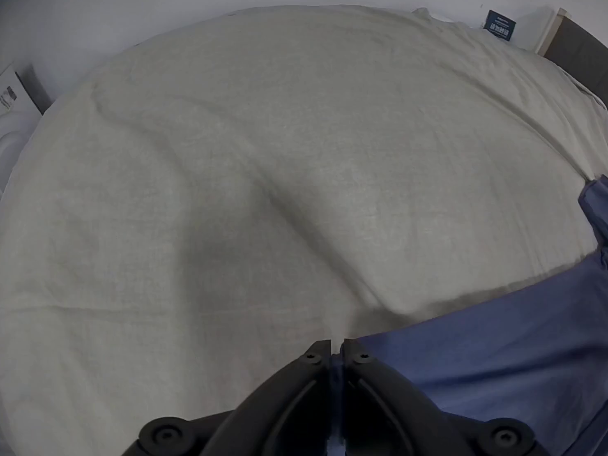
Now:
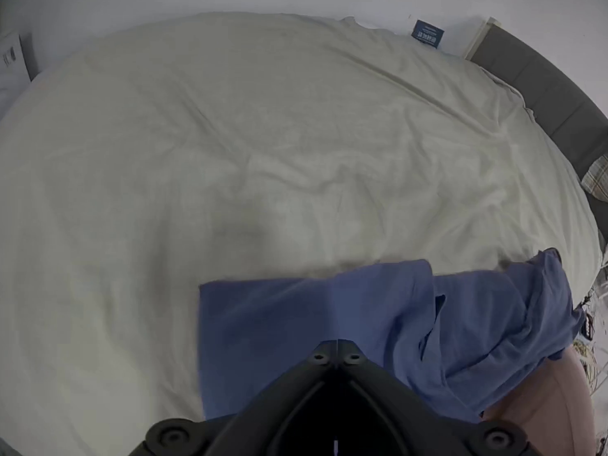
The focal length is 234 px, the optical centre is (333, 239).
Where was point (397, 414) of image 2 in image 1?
on the gripper
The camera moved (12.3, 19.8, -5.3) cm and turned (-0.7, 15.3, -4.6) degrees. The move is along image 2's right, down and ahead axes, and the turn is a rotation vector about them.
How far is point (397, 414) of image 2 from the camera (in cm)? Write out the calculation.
Same point in image 1: it moves with the camera, so can't triangulate
Estimated depth ≈ 5.6 cm
